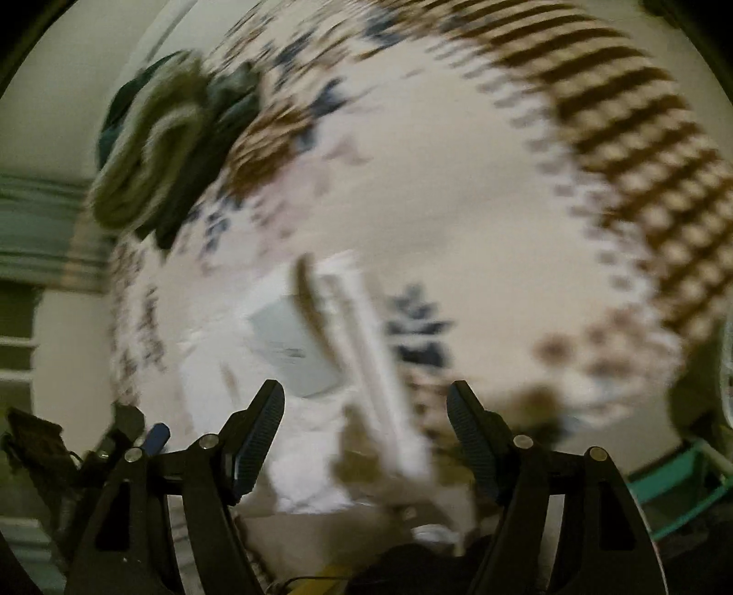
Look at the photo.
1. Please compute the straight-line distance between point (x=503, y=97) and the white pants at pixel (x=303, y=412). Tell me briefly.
About 333 mm.
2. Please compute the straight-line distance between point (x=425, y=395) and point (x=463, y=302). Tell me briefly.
About 76 mm.
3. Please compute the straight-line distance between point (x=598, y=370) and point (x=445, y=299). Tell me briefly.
About 129 mm.
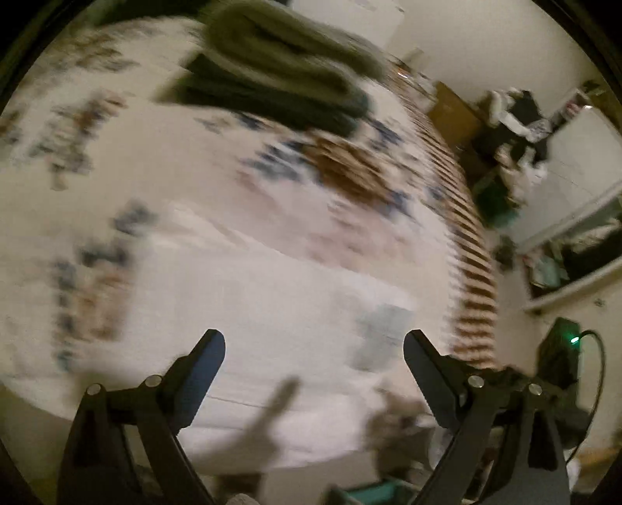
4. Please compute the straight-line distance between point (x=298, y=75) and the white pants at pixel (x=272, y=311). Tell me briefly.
About 359 mm.
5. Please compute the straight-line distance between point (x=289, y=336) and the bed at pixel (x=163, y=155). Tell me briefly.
About 302 mm.
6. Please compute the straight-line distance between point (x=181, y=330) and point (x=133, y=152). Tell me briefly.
About 270 mm.
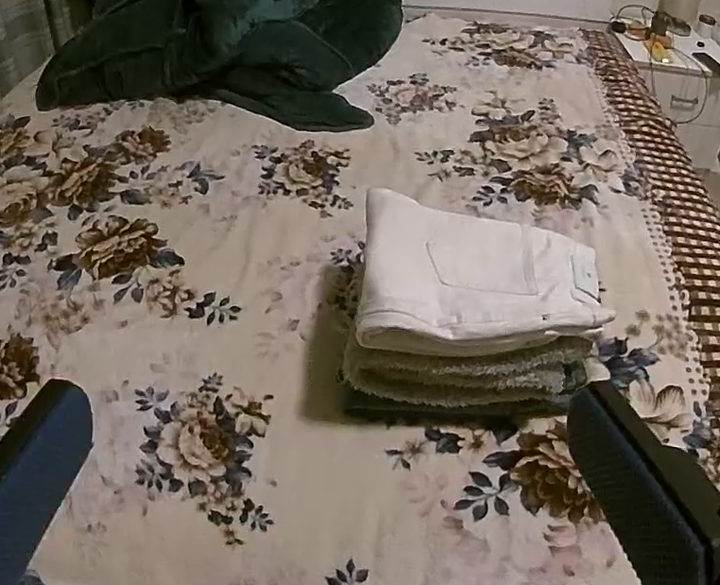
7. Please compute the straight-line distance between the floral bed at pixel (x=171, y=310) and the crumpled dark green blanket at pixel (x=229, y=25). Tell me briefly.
About 976 mm.
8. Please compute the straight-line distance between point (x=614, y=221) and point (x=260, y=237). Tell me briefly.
About 931 mm.
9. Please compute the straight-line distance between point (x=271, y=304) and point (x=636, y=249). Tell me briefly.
About 915 mm.
